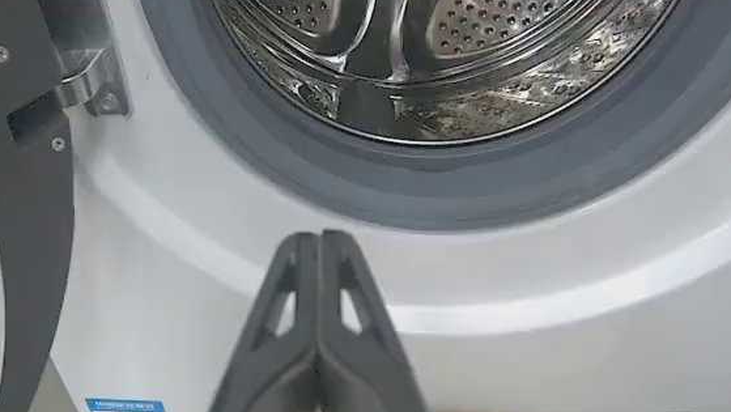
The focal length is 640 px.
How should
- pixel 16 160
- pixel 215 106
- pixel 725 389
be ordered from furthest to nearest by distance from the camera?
pixel 725 389
pixel 215 106
pixel 16 160

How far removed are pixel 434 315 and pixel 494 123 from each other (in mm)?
143

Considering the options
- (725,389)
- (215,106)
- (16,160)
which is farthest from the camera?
(725,389)

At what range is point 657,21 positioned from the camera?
39.3cm

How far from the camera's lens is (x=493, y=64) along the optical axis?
1.440ft

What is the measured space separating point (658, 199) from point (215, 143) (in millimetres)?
277

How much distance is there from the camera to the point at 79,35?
341 mm

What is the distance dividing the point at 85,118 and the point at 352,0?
188 millimetres

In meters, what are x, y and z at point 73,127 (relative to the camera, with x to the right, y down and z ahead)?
(-0.176, -0.047, 0.371)

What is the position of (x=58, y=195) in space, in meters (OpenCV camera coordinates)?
(-0.165, -0.005, 0.328)

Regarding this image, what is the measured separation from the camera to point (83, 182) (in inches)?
15.16

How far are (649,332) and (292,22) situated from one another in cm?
32.4

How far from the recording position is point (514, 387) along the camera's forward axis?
490mm

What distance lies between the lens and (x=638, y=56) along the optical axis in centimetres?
40.6

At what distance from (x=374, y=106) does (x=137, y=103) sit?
0.552 ft

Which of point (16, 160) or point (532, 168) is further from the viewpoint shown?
point (532, 168)

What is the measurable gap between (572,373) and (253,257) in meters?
0.25

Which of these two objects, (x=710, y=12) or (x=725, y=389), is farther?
(x=725, y=389)

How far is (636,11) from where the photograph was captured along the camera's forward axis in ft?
1.30

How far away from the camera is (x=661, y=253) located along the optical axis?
16.80 inches

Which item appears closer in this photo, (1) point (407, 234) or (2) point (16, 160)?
(2) point (16, 160)

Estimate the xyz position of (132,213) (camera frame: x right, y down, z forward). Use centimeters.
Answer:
(-15.2, 0.5, 40.3)

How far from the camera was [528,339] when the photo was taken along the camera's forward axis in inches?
18.00
